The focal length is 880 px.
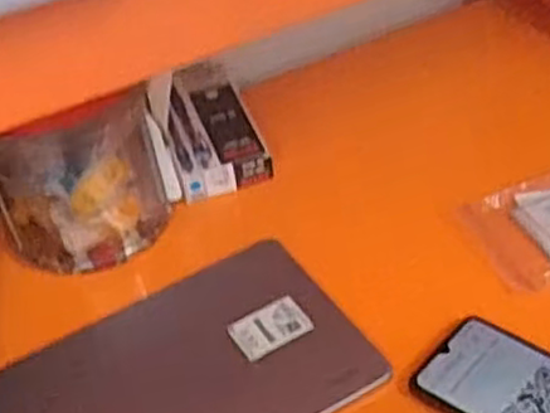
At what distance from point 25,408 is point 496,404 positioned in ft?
1.030

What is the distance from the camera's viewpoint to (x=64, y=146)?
633 mm

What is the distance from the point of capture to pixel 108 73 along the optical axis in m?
0.380

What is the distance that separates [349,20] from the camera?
3.175 feet

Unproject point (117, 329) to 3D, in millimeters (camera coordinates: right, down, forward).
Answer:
(-114, 90, 635)

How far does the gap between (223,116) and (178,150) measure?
6.1 cm

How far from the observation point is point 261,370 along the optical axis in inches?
23.50

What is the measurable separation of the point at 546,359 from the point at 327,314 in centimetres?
15.3

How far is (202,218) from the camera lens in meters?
0.732

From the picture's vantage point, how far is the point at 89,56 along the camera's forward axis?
0.378 metres

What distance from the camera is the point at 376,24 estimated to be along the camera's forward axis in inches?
38.11

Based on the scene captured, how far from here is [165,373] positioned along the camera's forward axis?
23.69 inches

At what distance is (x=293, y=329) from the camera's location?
616mm

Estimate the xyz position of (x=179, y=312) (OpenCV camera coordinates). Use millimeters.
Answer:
(-70, 78, 639)

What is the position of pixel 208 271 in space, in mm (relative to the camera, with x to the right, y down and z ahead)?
(-50, 50, 664)
